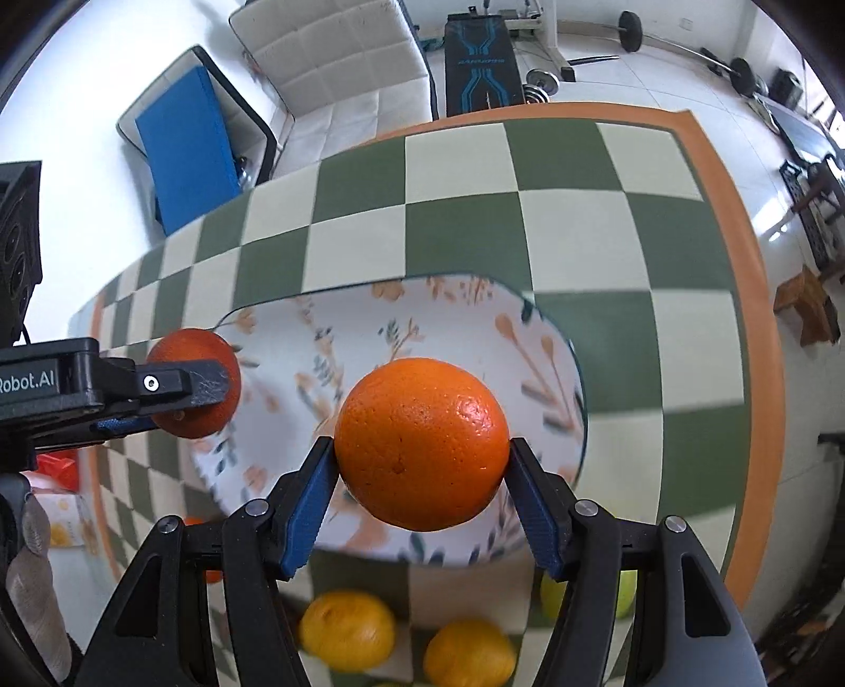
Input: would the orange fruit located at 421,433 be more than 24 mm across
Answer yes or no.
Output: Yes.
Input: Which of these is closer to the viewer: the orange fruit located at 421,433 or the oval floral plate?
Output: orange fruit
